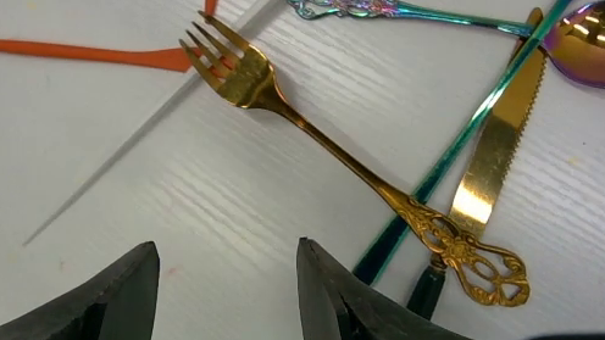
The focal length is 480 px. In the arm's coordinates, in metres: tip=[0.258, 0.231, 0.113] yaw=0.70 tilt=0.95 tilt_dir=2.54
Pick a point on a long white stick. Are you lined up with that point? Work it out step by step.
Long white stick: pixel (168, 106)
Where the gripper would land if it went straight down: (299, 232)
Offset right in the picture ≈ -0.067 m
Offset up in the picture ≈ 0.066 m
Picture right, in the arm's axes = (cos(yaw), sin(yaw)) = (cos(0.70), sin(0.70)) = (0.765, 0.644)
Picture up, in the arm's axes = (-sin(yaw), cos(yaw)) = (-0.644, 0.765)
Move = offset right · picture right + offset up · picture up = -0.067 · (0.765, 0.644) + 0.066 · (-0.644, 0.765) = (-0.094, 0.007) m
Goal = tip + move = (0.258, 0.231) + (-0.094, 0.007) = (0.164, 0.238) m
Distance to move = √((-0.094)² + 0.007²) = 0.094 m
Lined up (within 0.02 m)? 0.094 ≥ 0.02, so no
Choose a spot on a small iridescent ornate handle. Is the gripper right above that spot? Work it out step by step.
Small iridescent ornate handle: pixel (388, 6)
Where the gripper would land if it went straight down: (299, 232)
Offset right in the picture ≈ 0.045 m
Offset up in the picture ≈ 0.101 m
Picture right, in the arm's axes = (cos(yaw), sin(yaw)) = (cos(0.70), sin(0.70)) = (0.765, 0.644)
Picture up, in the arm's axes = (-sin(yaw), cos(yaw)) = (-0.644, 0.765)
Move = offset right · picture right + offset up · picture up = 0.045 · (0.765, 0.644) + 0.101 · (-0.644, 0.765) = (-0.031, 0.106) m
Goal = tip + move = (0.258, 0.231) + (-0.031, 0.106) = (0.227, 0.337) m
Distance to move = √((-0.031)² + 0.106²) = 0.110 m
Lined up (within 0.02 m)? 0.110 ≥ 0.02, so no
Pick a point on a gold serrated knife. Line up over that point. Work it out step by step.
Gold serrated knife: pixel (498, 149)
Where the gripper would land if it went straight down: (299, 232)
Offset right in the picture ≈ 0.086 m
Offset up in the picture ≈ 0.036 m
Picture right, in the arm's axes = (cos(yaw), sin(yaw)) = (cos(0.70), sin(0.70)) = (0.765, 0.644)
Picture up, in the arm's axes = (-sin(yaw), cos(yaw)) = (-0.644, 0.765)
Move = offset right · picture right + offset up · picture up = 0.086 · (0.765, 0.644) + 0.036 · (-0.644, 0.765) = (0.043, 0.083) m
Goal = tip + move = (0.258, 0.231) + (0.043, 0.083) = (0.301, 0.314) m
Distance to move = √(0.043² + 0.083²) = 0.093 m
Already lined up (within 0.02 m)? 0.093 ≥ 0.02, so no
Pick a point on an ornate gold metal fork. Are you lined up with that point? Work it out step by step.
Ornate gold metal fork: pixel (339, 155)
Where the gripper would land if it went straight down: (299, 232)
Offset right in the picture ≈ 0.021 m
Offset up in the picture ≈ 0.036 m
Picture right, in the arm's axes = (cos(yaw), sin(yaw)) = (cos(0.70), sin(0.70)) = (0.765, 0.644)
Picture up, in the arm's axes = (-sin(yaw), cos(yaw)) = (-0.644, 0.765)
Move = offset right · picture right + offset up · picture up = 0.021 · (0.765, 0.644) + 0.036 · (-0.644, 0.765) = (-0.007, 0.041) m
Goal = tip + move = (0.258, 0.231) + (-0.007, 0.041) = (0.251, 0.272) m
Distance to move = √((-0.007)² + 0.041²) = 0.042 m
Lined up (within 0.02 m)? 0.042 ≥ 0.02, so no
